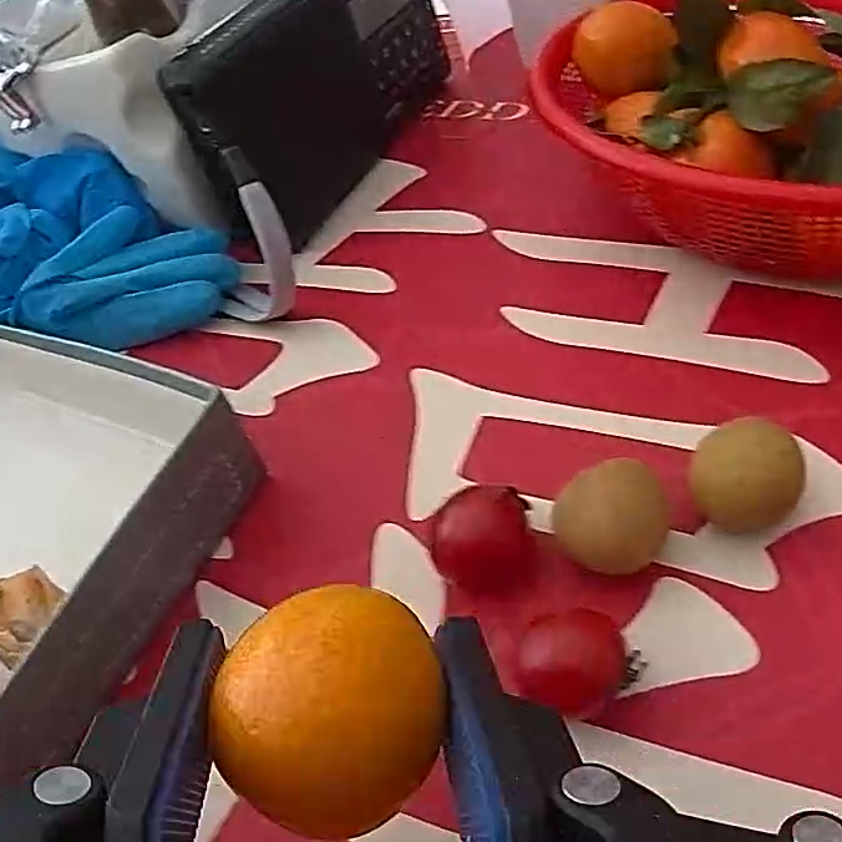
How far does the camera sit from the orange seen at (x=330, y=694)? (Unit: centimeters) 9.3
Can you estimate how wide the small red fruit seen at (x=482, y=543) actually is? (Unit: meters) 0.023
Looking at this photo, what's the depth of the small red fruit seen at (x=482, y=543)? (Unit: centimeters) 16.5
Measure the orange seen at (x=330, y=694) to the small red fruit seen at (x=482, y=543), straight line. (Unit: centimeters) 8.0
